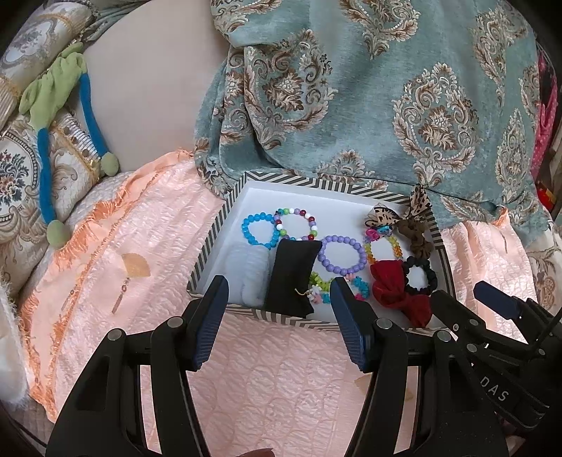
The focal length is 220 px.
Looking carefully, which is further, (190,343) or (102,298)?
(102,298)

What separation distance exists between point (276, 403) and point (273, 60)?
480 millimetres

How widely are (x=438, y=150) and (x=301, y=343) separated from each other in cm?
41.7

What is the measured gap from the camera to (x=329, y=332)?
0.217 meters

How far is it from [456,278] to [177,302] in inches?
15.39

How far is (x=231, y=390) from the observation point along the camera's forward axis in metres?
0.172

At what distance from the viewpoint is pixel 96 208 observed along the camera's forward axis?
0.328 metres

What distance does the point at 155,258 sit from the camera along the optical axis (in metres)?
0.288

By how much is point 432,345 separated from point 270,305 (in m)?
0.176

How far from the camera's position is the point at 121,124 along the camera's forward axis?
0.438m

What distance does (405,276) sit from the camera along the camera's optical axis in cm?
25.1

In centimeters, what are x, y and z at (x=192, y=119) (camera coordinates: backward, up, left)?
(-42.8, 25.6, 19.8)

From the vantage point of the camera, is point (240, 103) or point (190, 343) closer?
point (190, 343)

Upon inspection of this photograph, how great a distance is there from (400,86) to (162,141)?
21.90 inches

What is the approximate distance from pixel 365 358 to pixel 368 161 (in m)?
0.356

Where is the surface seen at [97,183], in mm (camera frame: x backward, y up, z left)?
(-482, 143, 554)

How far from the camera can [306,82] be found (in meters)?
0.329

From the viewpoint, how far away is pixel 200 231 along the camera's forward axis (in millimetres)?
318

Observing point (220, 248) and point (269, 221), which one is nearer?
point (220, 248)

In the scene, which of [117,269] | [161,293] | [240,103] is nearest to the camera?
[161,293]

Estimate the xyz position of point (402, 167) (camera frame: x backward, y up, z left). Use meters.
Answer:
(-0.342, 0.116, -0.228)

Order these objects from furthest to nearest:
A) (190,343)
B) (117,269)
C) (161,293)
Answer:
1. (117,269)
2. (161,293)
3. (190,343)

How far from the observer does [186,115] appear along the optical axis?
42.1 cm
